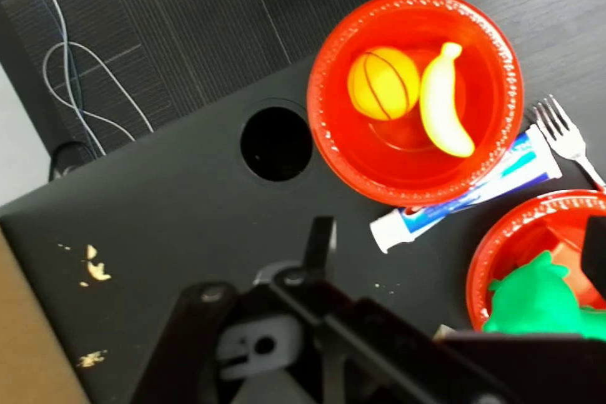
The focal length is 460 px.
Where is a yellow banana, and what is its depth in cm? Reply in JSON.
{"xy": [444, 103], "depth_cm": 37.3}
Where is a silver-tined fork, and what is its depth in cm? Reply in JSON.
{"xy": [565, 139], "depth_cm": 40.7}
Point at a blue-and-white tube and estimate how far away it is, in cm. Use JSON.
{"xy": [514, 172], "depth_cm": 40.4}
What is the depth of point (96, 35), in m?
1.181
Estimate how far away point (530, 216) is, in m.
0.377
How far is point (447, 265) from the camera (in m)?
0.437
